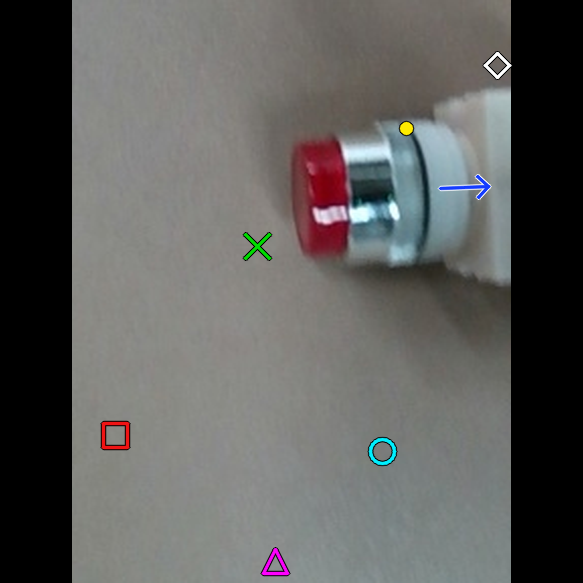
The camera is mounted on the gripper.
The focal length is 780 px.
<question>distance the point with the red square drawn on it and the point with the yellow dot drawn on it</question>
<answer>approximately 84 millimetres</answer>
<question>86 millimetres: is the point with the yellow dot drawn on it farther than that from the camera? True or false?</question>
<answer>true</answer>
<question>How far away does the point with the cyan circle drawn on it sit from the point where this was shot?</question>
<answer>approximately 172 millimetres</answer>
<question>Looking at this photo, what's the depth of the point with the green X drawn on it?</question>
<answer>approximately 163 millimetres</answer>
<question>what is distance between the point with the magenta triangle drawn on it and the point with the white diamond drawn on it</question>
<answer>approximately 116 millimetres</answer>
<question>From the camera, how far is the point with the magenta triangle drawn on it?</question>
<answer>approximately 171 millimetres</answer>
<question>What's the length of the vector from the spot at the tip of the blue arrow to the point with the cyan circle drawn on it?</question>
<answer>approximately 62 millimetres</answer>
